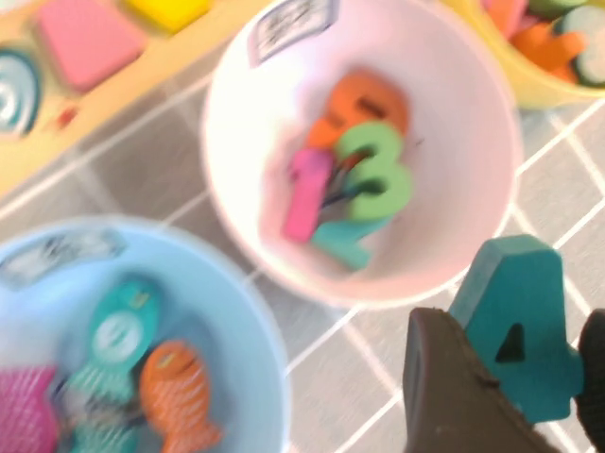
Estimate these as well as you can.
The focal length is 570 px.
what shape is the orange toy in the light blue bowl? a fish
From the viewpoint of this shot, is the light blue bowl located at (x=236, y=310) under 11 centimeters away? no
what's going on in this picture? a dark gripper is holding a teal piece over a tiled surface, with bowls of small colourful toys around it.
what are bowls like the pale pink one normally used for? holding food or small items
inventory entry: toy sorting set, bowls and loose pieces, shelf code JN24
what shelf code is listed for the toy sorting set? the shelf code listed is JN24.
